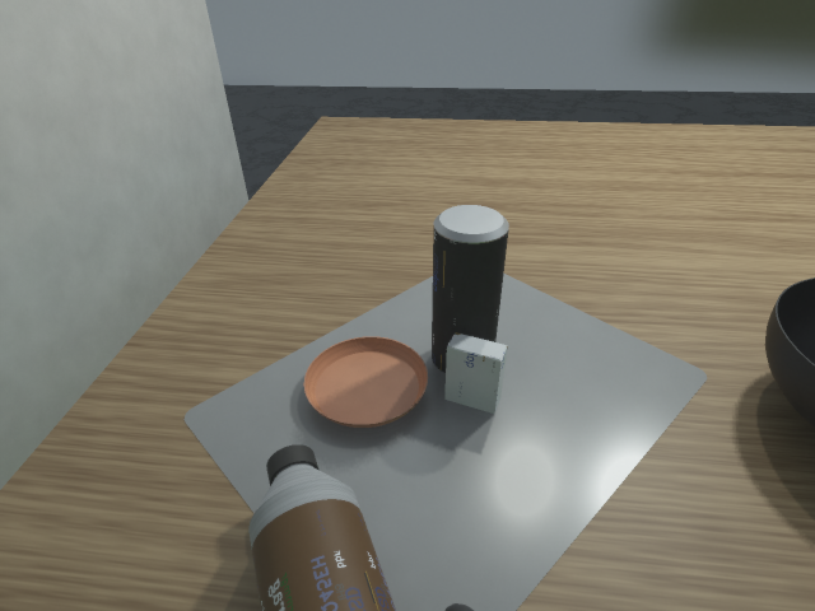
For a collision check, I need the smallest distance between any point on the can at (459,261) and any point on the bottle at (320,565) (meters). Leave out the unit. 0.133
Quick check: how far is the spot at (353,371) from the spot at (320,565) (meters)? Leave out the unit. 0.198
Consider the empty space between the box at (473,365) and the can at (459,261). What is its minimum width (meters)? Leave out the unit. 0.005
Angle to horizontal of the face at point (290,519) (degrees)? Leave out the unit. 13
